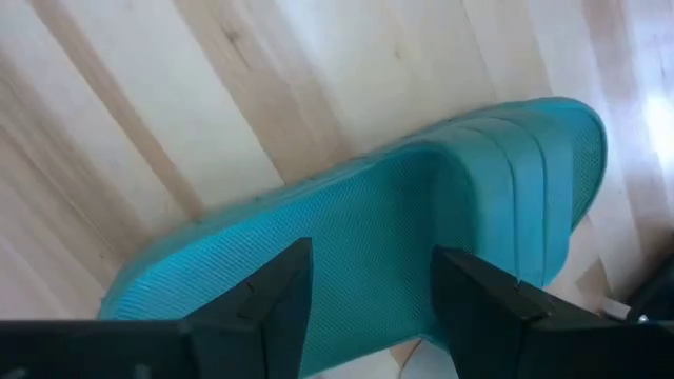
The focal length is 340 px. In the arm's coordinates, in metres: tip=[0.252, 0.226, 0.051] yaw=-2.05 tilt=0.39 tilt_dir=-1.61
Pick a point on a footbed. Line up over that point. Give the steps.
Footbed: at (369, 226)
Spot straight below the gripper: (329, 217)
Error right in the image ≈ 0.018 m
Error up in the image ≈ -0.005 m
Image right, in the arm's axes = (cos(yaw), sin(yaw)) = (cos(-2.05), sin(-2.05)) = (-0.461, -0.887)
Image up, in the arm's axes = (-sin(yaw), cos(yaw)) = (0.887, -0.461)
Move = error right * image right + error up * image up = 0.018 * (-0.461, -0.887) + (-0.005) * (0.887, -0.461) = (-0.013, -0.014) m
New position = tip + move = (0.252, 0.226) + (-0.013, -0.014) = (0.239, 0.212) m
Length of the move = sqrt((-0.013)^2 + (-0.014)^2) = 0.019 m
Lined up before the move (within 0.02 m)? 0.019 < 0.02, so yes
